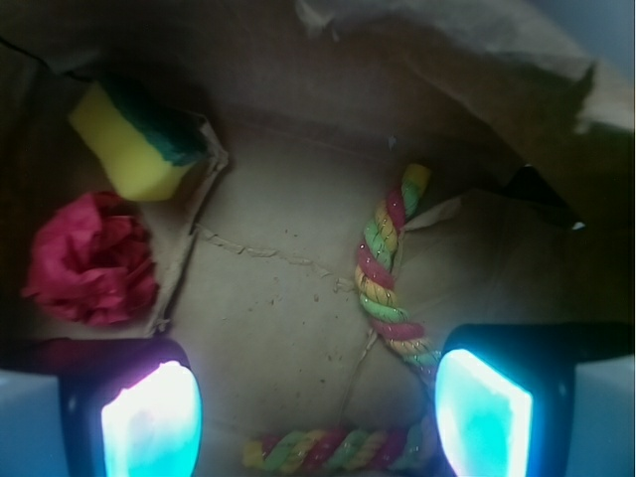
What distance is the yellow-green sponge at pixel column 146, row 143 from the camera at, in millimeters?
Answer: Approx. 127 mm
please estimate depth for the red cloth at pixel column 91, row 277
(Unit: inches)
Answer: Approx. 5.0 in
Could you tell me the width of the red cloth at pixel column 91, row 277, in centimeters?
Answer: Approx. 5.4 cm
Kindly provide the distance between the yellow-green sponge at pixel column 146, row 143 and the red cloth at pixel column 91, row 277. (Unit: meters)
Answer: Approx. 0.058 m
